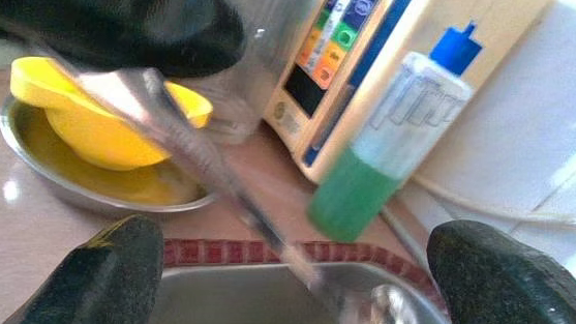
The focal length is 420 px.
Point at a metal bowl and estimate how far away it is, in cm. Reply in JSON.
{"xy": [157, 189], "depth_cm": 32.3}
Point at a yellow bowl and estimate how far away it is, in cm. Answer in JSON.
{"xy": [95, 135], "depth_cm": 27.5}
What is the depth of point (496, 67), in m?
0.45
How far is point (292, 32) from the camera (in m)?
0.40
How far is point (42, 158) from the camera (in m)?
0.28
